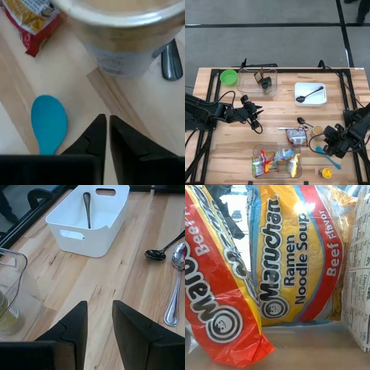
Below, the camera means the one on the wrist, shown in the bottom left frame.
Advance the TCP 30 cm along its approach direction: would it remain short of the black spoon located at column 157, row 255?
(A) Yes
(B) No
B

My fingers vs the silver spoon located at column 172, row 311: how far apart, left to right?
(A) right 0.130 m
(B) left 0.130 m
A

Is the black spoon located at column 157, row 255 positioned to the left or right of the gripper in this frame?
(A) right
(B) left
A

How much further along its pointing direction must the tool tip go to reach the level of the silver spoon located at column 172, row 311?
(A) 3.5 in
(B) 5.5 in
B

